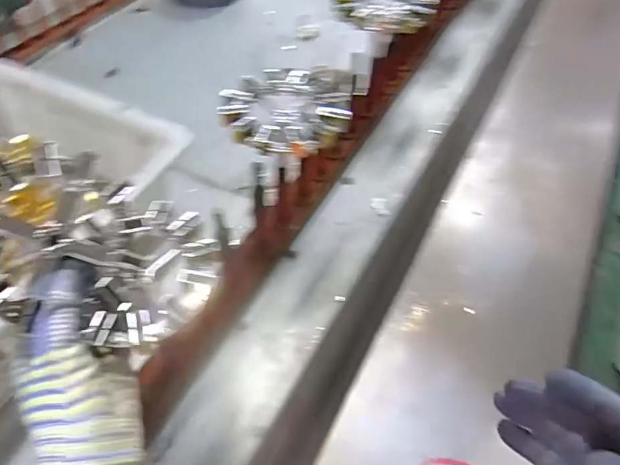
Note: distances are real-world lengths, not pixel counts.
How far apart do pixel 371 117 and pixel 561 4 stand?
0.883 m

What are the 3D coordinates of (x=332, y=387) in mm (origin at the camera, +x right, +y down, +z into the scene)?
(27, 202, 651)

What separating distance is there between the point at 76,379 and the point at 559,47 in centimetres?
129.1

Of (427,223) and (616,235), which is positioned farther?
(616,235)

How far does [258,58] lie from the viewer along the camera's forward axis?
861mm

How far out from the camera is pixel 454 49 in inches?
34.04

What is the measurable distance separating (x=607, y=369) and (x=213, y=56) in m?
1.253

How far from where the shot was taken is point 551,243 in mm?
802

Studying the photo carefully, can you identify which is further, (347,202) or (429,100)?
(429,100)

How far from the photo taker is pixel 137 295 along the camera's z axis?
1.152 feet

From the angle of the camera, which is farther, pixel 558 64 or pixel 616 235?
pixel 616 235

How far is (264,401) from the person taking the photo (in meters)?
0.488

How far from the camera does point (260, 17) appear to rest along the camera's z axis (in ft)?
3.191

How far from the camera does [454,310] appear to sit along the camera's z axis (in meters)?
0.774

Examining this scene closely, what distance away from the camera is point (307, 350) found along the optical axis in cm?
52.7

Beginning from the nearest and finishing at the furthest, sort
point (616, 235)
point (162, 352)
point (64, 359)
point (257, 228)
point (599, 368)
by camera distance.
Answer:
point (64, 359) → point (162, 352) → point (257, 228) → point (599, 368) → point (616, 235)

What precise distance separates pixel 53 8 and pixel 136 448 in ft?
3.031

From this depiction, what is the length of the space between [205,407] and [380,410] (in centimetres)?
26.6

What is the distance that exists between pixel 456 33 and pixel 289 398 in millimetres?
725

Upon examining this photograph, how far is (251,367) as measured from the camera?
0.508m

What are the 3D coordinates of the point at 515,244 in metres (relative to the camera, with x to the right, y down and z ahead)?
(0.337, 0.018, 0.824)

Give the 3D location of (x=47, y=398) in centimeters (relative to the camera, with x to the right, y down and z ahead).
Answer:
(-14.8, 9.3, 26.5)

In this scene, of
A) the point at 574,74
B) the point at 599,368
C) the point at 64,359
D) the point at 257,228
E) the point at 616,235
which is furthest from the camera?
the point at 616,235
